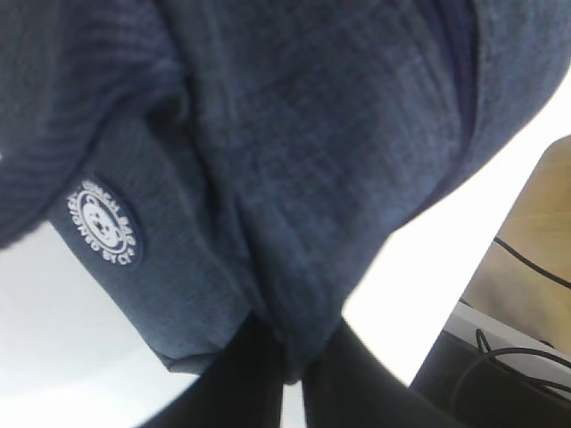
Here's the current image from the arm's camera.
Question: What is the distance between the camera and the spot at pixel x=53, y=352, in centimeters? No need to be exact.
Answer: I'd say 23cm.

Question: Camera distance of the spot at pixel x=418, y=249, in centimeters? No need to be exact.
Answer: 30cm from the camera.

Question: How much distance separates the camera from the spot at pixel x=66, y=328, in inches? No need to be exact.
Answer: I'd estimate 9in.

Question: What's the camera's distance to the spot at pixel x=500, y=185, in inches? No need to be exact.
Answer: About 13in.

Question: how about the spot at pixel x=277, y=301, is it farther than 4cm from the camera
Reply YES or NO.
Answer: YES

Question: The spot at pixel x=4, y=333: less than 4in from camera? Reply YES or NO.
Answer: NO

